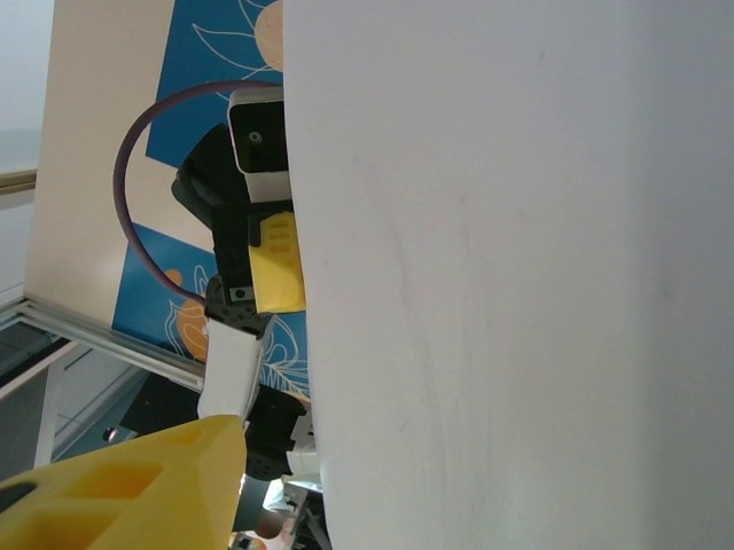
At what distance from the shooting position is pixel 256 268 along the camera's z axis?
0.22m

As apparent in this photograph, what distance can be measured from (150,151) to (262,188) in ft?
1.95

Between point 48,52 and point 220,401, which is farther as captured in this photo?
point 48,52

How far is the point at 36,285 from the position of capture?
0.88m

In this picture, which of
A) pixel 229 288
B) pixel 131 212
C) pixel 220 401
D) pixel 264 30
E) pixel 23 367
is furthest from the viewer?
pixel 23 367

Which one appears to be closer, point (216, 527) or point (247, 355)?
point (216, 527)

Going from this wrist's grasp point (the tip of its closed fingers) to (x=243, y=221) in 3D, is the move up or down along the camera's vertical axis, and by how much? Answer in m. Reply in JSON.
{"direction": "up", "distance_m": 0.065}

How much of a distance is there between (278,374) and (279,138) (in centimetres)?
69.1

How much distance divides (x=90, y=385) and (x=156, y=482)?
436.4 cm

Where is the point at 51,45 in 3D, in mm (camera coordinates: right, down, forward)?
(-502, -368, 715)

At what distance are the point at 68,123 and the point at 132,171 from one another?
0.420 ft

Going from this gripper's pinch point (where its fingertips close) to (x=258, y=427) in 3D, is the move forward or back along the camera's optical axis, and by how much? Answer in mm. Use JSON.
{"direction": "forward", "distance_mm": 434}

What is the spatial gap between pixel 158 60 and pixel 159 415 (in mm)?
691

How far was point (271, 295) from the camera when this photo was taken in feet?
0.72

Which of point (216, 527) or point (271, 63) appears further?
point (271, 63)

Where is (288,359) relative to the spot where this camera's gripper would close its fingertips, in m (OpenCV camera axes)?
(-0.148, 0.128, 0.771)

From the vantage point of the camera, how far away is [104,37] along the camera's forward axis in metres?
0.70

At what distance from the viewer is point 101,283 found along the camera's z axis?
0.86 meters

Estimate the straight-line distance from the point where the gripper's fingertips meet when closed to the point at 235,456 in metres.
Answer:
0.03

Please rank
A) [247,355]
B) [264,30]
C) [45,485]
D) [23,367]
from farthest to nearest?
[23,367]
[264,30]
[247,355]
[45,485]

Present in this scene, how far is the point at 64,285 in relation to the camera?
86.9 centimetres

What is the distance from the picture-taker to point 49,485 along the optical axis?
0.207 feet

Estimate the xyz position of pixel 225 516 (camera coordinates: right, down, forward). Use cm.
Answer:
(-2.6, 4.5, 8.3)

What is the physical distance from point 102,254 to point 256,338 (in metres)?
0.58

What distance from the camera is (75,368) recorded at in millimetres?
3570

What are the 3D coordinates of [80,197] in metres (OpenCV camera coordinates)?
(-0.508, -0.139, 0.799)

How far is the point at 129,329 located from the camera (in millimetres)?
895
